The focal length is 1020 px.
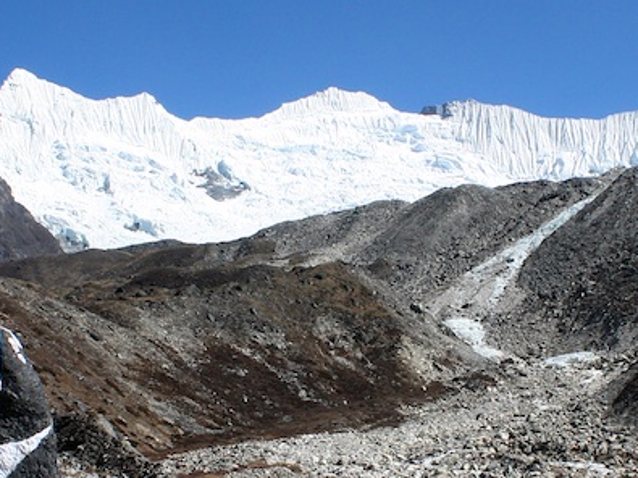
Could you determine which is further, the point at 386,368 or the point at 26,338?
the point at 386,368

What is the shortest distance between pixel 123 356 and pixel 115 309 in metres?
9.41

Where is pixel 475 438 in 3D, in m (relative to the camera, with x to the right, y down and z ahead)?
(7.98, 10.18, 51.26)

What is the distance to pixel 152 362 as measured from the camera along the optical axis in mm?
66180

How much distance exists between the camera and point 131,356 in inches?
2594

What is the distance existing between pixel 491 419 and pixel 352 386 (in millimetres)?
16390

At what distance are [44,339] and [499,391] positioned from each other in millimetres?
30182

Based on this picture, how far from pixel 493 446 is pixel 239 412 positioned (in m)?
20.2

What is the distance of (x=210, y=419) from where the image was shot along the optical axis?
60.6 m

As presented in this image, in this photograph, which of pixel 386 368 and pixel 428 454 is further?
pixel 386 368

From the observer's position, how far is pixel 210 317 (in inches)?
3061

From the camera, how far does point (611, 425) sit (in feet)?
176

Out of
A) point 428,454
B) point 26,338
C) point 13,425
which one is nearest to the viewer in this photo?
point 13,425

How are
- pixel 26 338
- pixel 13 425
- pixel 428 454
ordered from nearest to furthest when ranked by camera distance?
pixel 13 425 → pixel 428 454 → pixel 26 338

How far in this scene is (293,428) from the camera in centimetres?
5846

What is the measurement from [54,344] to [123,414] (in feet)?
26.8

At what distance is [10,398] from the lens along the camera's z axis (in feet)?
24.9

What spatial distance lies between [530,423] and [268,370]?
2248 centimetres

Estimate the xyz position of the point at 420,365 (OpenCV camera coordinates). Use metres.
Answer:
(7.95, 9.95, 79.02)

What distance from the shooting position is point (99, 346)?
6506 centimetres

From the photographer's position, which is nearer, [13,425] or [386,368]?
[13,425]

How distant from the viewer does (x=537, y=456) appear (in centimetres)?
4526

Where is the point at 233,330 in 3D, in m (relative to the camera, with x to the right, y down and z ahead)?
(-6.40, 6.96, 77.06)
